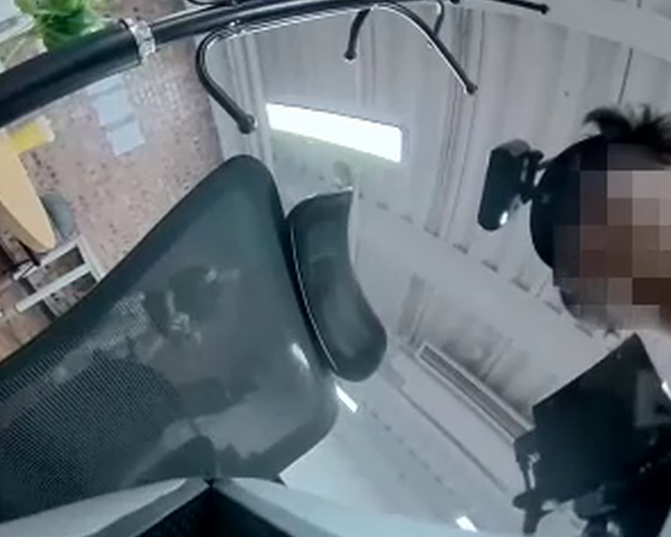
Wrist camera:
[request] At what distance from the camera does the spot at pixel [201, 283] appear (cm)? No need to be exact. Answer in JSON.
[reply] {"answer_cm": 37}
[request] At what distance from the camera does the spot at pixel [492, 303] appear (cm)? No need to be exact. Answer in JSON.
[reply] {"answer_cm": 221}
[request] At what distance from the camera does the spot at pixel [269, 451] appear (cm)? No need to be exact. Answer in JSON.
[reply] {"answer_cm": 50}
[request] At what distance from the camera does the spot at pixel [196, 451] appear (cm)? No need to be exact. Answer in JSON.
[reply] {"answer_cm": 38}
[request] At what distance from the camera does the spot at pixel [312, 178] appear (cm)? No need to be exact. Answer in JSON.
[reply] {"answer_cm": 293}
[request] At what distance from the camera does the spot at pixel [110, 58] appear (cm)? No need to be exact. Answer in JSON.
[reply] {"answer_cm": 25}
